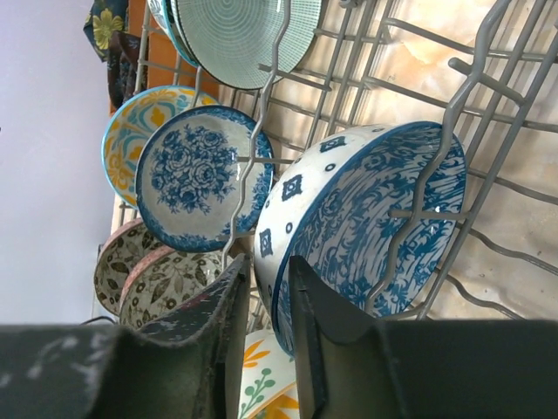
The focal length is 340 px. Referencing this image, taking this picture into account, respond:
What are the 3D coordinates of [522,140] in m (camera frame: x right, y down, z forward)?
(0.119, -0.035, 0.165)

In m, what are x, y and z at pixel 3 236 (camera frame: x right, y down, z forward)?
(-0.534, 0.047, 0.654)

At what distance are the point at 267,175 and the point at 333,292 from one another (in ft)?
0.70

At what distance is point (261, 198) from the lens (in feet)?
1.01

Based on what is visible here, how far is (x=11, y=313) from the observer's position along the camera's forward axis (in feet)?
2.37

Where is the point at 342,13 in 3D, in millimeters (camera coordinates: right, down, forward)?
(46, -144, 245)

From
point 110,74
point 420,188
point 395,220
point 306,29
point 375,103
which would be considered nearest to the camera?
point 420,188

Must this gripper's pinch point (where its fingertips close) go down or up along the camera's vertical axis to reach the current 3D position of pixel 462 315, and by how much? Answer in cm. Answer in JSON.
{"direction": "down", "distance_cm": 3.7}

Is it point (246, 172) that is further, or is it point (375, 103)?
point (246, 172)

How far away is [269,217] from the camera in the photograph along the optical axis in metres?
0.13

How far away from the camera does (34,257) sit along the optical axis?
70.5 cm

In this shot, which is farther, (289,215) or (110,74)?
(110,74)

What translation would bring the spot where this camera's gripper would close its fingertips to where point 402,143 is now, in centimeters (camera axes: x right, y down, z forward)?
(6.0, -5.1, 0.5)

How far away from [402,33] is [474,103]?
69 millimetres

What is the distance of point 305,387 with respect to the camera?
7.7cm

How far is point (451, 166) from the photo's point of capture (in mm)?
162

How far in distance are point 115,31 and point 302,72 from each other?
0.879 ft

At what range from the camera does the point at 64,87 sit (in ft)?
2.01

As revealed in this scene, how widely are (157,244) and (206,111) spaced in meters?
0.19

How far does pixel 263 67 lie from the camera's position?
251mm

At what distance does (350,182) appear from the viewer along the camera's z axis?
0.570 feet

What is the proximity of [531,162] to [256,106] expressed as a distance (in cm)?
22.7

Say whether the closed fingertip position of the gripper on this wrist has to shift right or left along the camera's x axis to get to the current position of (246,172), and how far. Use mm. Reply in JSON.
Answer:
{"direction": "left", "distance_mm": 24}

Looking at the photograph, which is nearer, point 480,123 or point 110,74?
point 480,123

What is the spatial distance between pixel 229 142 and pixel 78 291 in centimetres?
69.9

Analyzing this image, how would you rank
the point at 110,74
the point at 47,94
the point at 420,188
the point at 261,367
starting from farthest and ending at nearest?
the point at 47,94 → the point at 110,74 → the point at 261,367 → the point at 420,188

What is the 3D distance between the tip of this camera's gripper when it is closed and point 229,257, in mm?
177
